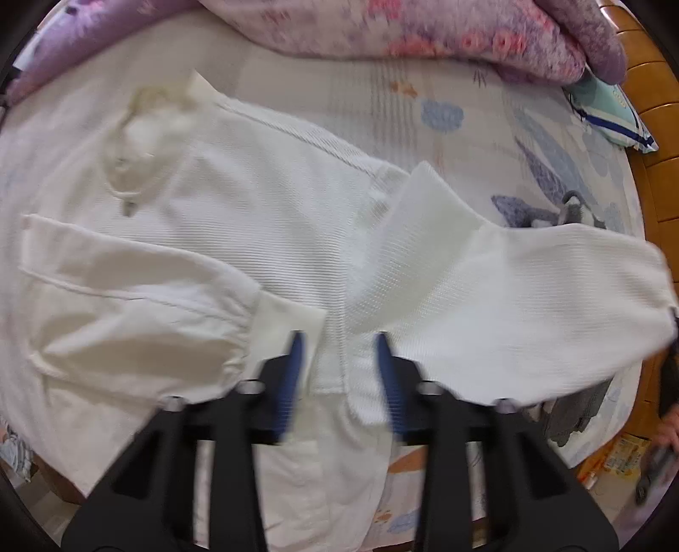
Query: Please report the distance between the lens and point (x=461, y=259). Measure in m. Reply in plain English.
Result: Measured from the camera, point (x=461, y=259) is 0.216 meters away.
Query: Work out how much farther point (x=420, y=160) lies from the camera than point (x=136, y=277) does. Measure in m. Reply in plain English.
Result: Point (x=420, y=160) is farther from the camera than point (x=136, y=277) by 0.048 meters.
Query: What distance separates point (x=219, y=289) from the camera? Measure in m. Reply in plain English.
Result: The estimated depth of point (x=219, y=289) from the camera is 0.175 meters.
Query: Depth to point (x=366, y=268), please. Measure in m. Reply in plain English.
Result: Point (x=366, y=268) has a depth from the camera of 0.195 meters.
